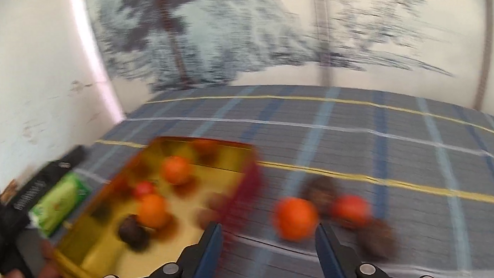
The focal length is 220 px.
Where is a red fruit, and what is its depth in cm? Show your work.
Position in the image: (350, 211)
Opposite edges: (343, 226), (362, 197)
Apparent size = √((362 − 343)² + (226 − 197)²) = 35 px
True size ≈ 3.2 cm
Depth = focal length × true size ÷ apparent size = 220 × 3.2 ÷ 35 = 20.1 cm
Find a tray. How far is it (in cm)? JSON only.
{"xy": [246, 177], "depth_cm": 20.8}
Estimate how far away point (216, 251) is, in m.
0.098
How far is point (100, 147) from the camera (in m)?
0.438
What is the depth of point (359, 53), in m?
0.499
